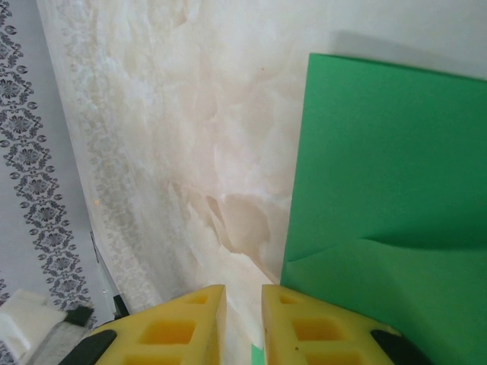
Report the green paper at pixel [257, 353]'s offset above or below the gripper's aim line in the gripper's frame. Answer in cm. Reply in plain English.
The gripper's vertical error to the green paper at pixel [257, 353], expressed in its own frame, is 4.1 centimeters down.

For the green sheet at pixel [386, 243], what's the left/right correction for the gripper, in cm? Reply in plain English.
Laterally, the green sheet at pixel [386, 243] lies away from the gripper tips by 2.8 centimeters to the right.

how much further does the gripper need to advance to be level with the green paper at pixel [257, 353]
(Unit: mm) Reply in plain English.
The remaining forward travel before the fingers are even with the green paper at pixel [257, 353] is 10 millimeters.

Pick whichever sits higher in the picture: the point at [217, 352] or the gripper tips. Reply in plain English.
In the picture, the gripper tips appear higher than the point at [217, 352].

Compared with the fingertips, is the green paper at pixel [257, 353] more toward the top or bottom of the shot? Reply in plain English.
The green paper at pixel [257, 353] is nearer the bottom of the shot than the fingertips.

